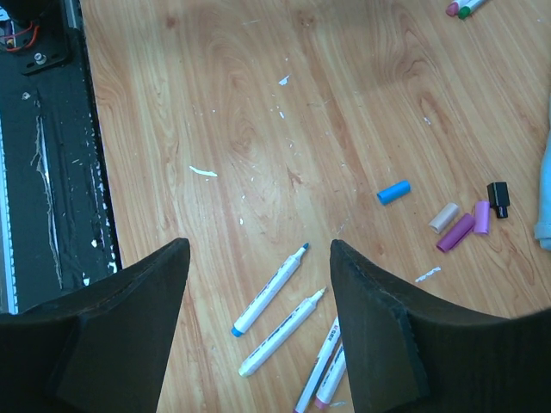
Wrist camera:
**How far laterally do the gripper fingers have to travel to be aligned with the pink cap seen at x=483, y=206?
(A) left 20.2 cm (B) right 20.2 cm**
(B)

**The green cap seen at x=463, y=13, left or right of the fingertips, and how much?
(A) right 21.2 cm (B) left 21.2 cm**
(A)

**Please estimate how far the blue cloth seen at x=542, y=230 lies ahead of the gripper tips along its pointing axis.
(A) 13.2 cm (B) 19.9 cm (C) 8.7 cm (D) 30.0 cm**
(C)

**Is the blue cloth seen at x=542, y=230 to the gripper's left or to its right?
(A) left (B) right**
(B)

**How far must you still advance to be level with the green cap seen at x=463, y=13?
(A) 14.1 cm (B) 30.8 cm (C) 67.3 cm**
(B)

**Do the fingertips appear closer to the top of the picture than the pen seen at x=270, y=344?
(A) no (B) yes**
(B)

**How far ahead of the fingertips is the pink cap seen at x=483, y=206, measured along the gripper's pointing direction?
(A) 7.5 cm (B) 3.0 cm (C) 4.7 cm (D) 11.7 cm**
(D)

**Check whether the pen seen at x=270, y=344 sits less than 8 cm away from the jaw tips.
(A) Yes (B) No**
(B)

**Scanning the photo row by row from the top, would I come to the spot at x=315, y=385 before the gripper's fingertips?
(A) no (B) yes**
(A)

